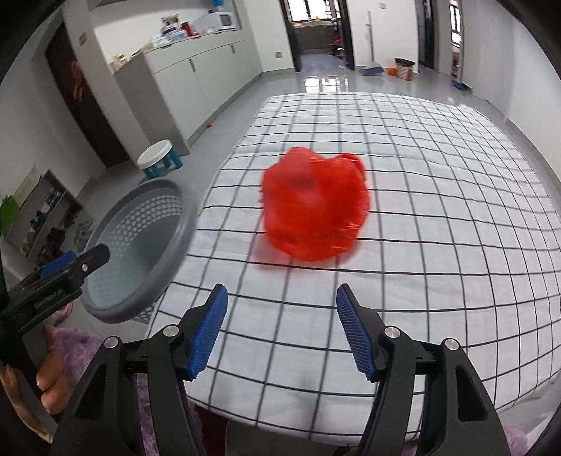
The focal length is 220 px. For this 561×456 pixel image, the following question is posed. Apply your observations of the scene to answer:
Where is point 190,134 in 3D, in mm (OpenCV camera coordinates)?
(-662, -762, 1341)

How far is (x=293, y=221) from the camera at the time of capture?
203 millimetres

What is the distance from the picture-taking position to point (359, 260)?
0.207 metres

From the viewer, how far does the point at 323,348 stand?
0.543ft

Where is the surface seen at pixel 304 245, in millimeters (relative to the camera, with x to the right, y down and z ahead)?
(22, 6, 207)

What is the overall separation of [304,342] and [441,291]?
0.472ft

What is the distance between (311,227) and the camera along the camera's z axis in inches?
7.99

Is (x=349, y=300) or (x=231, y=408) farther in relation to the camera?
(x=231, y=408)

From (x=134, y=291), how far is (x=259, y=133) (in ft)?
1.153

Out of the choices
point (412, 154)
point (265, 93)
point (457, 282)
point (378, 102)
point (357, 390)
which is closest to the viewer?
point (357, 390)

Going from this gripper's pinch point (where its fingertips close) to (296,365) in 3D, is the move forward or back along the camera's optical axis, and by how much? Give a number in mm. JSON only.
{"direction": "forward", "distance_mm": 31}

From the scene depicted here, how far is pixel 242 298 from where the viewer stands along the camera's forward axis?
20.6 cm

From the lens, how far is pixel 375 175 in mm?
270

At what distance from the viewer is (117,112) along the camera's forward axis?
1027 millimetres

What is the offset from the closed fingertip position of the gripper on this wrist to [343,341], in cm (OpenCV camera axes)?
(5.2, 5.1, 3.7)

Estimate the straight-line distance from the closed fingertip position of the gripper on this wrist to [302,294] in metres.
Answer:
0.073

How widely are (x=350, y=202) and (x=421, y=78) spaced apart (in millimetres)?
3345

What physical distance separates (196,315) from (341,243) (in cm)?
15.6

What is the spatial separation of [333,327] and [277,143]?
30.7cm

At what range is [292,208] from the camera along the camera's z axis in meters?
0.197

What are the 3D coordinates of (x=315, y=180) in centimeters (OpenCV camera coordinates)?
(3.0, -5.2, 18.3)

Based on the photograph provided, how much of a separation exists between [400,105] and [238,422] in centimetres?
64.8

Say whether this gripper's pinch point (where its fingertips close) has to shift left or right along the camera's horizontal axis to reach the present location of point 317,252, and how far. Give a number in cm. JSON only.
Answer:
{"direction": "right", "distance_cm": 3.3}

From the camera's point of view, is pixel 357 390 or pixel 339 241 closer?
pixel 357 390

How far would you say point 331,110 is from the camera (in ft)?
1.345

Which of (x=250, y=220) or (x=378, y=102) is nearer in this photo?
(x=250, y=220)

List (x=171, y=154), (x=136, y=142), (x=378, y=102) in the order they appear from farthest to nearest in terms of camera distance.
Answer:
(x=136, y=142) > (x=171, y=154) > (x=378, y=102)
